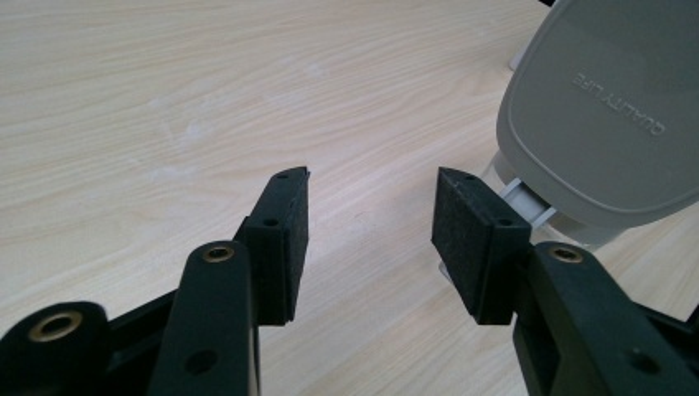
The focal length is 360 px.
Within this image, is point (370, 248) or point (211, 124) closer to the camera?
point (370, 248)

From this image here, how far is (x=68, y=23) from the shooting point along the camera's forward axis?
12.97 inches

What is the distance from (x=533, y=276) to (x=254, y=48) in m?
0.35

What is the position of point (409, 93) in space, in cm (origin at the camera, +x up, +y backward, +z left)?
(10.1, -34.6, -6.0)

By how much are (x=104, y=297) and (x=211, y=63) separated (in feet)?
0.73

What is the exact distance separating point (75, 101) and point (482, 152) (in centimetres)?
33.0

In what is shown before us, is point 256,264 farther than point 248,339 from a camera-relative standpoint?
Yes

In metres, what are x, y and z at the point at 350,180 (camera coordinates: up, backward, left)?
(0.012, -0.266, -0.002)

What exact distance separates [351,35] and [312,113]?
0.478 ft

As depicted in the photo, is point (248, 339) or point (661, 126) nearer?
point (248, 339)

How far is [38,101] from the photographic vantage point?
266 millimetres

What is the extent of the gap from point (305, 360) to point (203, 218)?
10.9 centimetres

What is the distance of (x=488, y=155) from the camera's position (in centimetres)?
30.8

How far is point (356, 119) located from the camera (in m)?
0.31

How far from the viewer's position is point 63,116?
26.0 cm

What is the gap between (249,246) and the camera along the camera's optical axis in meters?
0.08

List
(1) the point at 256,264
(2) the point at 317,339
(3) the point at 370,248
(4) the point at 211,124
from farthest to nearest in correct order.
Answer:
(4) the point at 211,124
(3) the point at 370,248
(2) the point at 317,339
(1) the point at 256,264

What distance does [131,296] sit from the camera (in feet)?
0.63

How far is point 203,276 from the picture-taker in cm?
6.8

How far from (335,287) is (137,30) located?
1.038 feet

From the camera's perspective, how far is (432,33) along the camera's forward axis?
430 mm

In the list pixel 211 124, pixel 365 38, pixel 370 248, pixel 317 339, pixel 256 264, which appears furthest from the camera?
pixel 365 38

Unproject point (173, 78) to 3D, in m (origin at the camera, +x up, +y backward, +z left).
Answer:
(0.102, -0.305, 0.150)
